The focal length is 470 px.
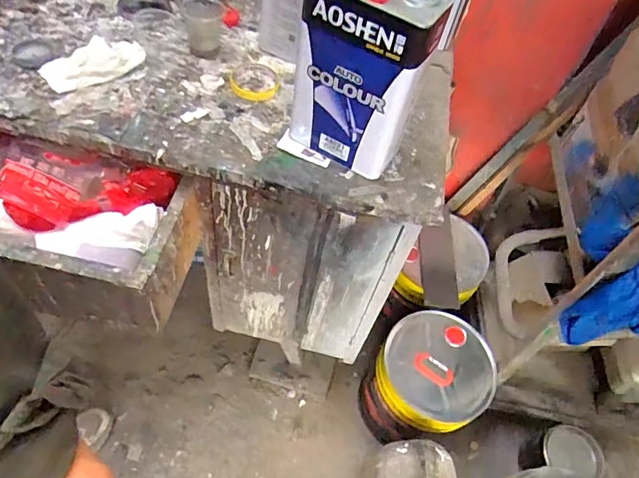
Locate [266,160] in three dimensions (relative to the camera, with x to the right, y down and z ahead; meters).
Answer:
(-0.082, -0.123, 0.735)

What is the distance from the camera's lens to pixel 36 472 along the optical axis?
27.1 centimetres

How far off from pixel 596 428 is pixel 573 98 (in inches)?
35.17

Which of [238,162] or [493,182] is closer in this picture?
[238,162]

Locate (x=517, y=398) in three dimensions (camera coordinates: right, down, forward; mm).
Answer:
(526, 423, 1256)

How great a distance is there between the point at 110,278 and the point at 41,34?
465 mm

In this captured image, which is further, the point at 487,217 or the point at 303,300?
the point at 487,217

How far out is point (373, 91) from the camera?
2.042 feet

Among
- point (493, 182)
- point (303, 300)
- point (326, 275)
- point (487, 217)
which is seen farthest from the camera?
point (487, 217)

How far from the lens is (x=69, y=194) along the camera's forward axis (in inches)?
29.95

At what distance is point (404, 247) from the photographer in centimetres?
79.8

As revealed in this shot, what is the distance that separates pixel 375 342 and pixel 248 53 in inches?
36.35

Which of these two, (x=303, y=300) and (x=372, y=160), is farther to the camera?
(x=303, y=300)

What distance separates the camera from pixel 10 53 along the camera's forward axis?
76.2 centimetres

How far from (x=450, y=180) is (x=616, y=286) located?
613 mm

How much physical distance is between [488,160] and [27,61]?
3.282 feet

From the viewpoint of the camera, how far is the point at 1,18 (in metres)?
0.82

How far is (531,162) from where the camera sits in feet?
3.72

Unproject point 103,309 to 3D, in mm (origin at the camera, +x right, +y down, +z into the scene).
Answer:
(-335, 109, 732)

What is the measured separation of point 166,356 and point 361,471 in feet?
2.12

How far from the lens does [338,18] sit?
0.57 m

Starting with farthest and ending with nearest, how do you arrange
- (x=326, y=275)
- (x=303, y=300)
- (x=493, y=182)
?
1. (x=493, y=182)
2. (x=303, y=300)
3. (x=326, y=275)

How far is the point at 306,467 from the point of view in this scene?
1.24 metres
